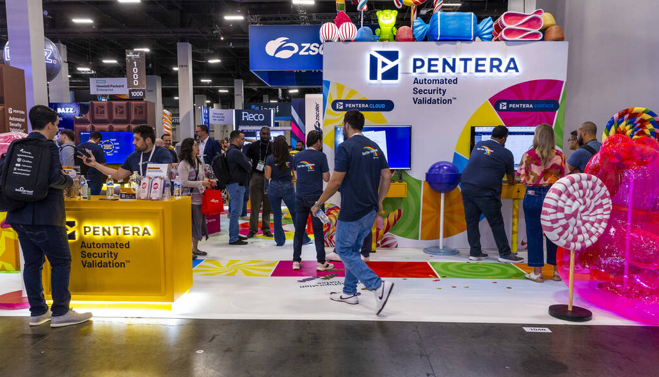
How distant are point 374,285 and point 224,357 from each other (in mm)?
1229

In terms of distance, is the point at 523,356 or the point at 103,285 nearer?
the point at 523,356

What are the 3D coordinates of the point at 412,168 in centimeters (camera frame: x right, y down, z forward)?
(110, -26, 559)

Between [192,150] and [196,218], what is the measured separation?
828 mm

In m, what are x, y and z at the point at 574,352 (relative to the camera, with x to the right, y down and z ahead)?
(1.59, 1.06, 2.78)

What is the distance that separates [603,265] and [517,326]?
3.30ft

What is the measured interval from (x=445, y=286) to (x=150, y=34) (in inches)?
552

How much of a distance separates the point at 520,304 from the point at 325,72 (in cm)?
350

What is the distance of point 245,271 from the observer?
15.2ft

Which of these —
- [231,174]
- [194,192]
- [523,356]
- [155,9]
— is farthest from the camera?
[155,9]

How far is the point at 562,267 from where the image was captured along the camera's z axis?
149 inches

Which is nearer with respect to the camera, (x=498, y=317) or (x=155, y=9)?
(x=498, y=317)

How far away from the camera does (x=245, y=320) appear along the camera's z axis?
3296 mm

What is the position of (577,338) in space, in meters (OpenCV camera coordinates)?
(1.73, 1.04, 2.98)

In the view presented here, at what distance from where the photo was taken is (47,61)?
888cm

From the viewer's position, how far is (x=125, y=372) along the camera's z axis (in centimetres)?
254

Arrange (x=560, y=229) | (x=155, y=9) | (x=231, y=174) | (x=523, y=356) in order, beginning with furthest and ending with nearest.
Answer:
(x=155, y=9) → (x=231, y=174) → (x=560, y=229) → (x=523, y=356)

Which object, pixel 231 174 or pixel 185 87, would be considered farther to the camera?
pixel 185 87

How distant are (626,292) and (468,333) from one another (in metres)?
1.47

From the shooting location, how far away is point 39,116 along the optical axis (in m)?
3.04

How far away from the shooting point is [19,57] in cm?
716

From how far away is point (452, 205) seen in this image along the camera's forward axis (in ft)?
18.3

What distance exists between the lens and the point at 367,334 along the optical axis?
119 inches
